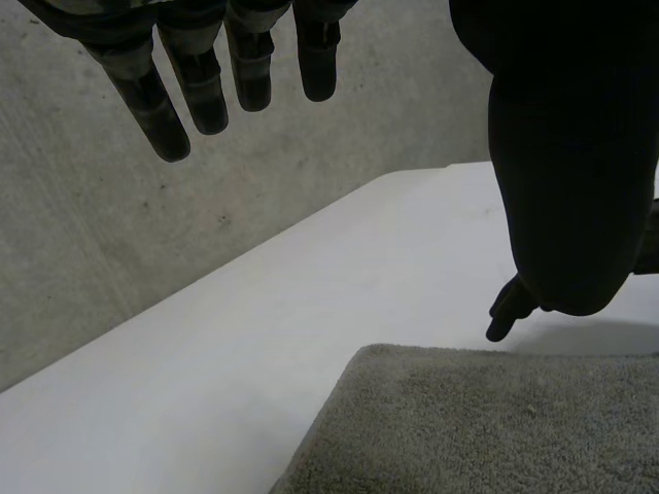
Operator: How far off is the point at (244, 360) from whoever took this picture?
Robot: 42.2 centimeters
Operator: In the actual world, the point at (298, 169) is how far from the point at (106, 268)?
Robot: 39.8 centimeters
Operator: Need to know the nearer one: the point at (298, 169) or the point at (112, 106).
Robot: the point at (112, 106)
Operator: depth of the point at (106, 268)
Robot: 61.5 centimeters
